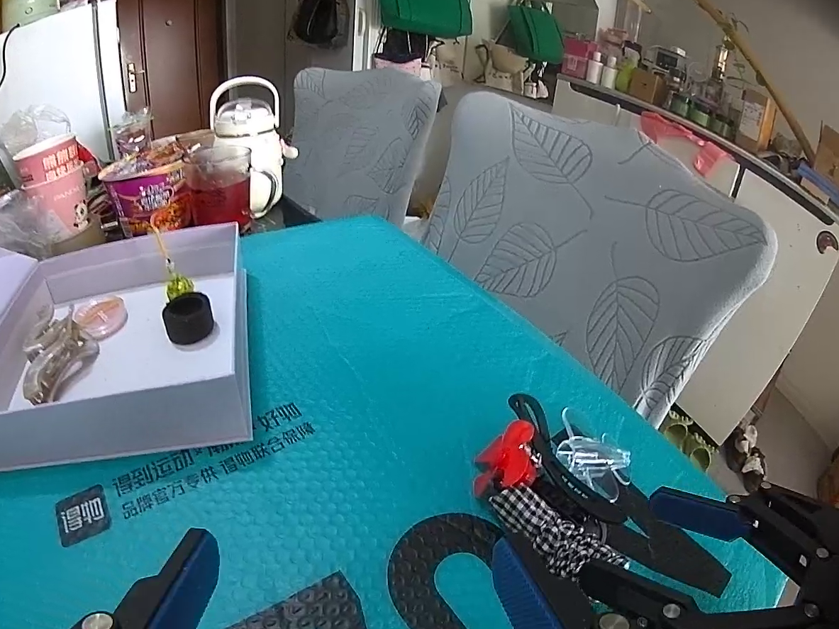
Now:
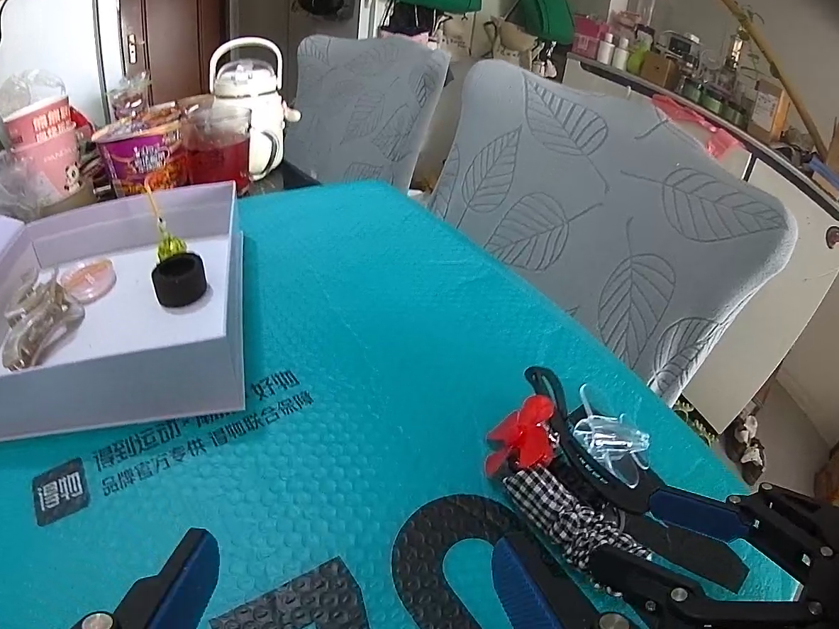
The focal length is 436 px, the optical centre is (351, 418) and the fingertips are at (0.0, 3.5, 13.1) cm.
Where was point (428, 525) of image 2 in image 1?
[421, 542]
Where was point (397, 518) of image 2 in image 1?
[392, 535]
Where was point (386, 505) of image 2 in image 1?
[382, 524]
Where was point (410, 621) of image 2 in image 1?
[405, 627]
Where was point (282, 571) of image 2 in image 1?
[289, 584]
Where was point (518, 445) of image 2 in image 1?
[502, 467]
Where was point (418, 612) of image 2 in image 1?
[411, 619]
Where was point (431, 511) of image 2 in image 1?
[423, 529]
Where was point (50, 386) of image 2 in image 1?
[70, 417]
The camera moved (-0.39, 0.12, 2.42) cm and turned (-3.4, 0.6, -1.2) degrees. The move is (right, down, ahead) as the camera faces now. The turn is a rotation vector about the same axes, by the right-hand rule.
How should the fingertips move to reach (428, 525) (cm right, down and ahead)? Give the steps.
In image 1: (421, 542)
Lens distortion: small
Without the rotation = (421, 542) rotated by (3.4, -0.6, 1.2) degrees = (413, 516)
Disparity in x = 413 - 428 = -15 px
Pixels from centre = 413 - 351 = 62 px
Depth = (focal length * move right - pixels from centre * move ahead) / disparity = (436 * (-0.39) - 62 * 2.42) / (-15) = (-170.04 - 150.04) / (-15) = -320.08 / (-15) = 21.3 cm
Right of the camera ≈ 3.9 cm
Down from the camera ≈ 5.4 cm
From the fingertips = (right, down, depth) - fingertips = (3.9, 5.4, 21.3) - (0.0, 3.5, 13.1) = (3.9, 1.9, 8.2) cm
Would closing now pinch that exact spot? no
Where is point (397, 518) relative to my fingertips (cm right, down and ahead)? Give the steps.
In image 1: (392, 535)
Lens distortion: small
Without the rotation = (392, 535) rotated by (3.4, -0.6, 1.2) degrees = (385, 508)
Disparity in x = 385 - 397 = -12 px
Pixels from centre = 385 - 351 = 34 px
Depth = (focal length * move right - pixels from centre * move ahead) / disparity = (436 * (-0.39) - 34 * 2.42) / (-12) = (-170.04 - 82.28) / (-12) = -252.32 / (-12) = 21.0 cm
Right of the camera ≈ 2.3 cm
Down from the camera ≈ 5.0 cm
From the fingertips = (right, down, depth) - fingertips = (2.3, 5.0, 21.0) - (0.0, 3.5, 13.1) = (2.3, 1.5, 7.9) cm
Would closing now pinch that exact spot? no
